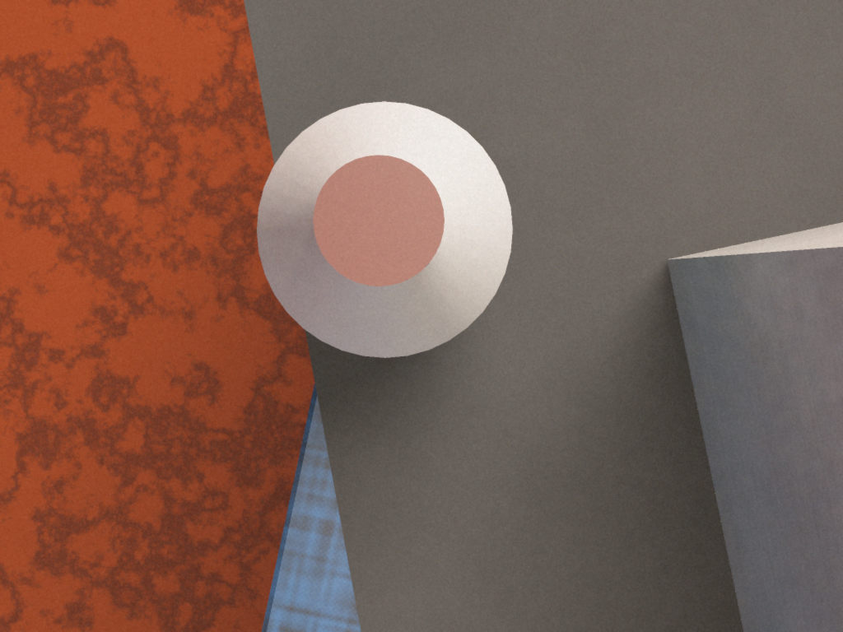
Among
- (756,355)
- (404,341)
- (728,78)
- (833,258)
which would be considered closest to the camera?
(833,258)

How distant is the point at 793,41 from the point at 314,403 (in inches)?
8.85

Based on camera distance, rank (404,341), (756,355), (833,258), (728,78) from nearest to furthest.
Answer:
1. (833,258)
2. (404,341)
3. (756,355)
4. (728,78)

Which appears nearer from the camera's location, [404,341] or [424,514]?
[404,341]

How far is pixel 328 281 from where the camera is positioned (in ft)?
1.062

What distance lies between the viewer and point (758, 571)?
1.436 ft

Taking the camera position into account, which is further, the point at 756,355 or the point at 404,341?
the point at 756,355

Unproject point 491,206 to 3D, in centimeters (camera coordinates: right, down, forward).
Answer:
(1.9, -2.9, 34.0)

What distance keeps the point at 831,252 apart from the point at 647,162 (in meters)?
0.193

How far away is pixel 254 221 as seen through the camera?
1.216 metres

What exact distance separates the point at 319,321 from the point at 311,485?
0.156 m

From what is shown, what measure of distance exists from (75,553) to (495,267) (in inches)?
38.49

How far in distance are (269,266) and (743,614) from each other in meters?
0.243

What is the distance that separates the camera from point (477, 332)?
0.481 m

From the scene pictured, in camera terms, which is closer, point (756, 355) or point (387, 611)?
point (756, 355)

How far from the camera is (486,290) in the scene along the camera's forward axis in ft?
1.133

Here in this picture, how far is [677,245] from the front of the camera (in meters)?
0.481

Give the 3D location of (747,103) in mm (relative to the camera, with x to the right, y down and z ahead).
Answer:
(122, -80, 479)

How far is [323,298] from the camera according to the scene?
1.088 feet

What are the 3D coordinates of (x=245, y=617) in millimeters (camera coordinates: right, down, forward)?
(-168, 289, 1227)

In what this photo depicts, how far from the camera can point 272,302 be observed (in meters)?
1.219

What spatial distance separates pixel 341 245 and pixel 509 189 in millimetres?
197

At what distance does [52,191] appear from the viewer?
121.4 centimetres
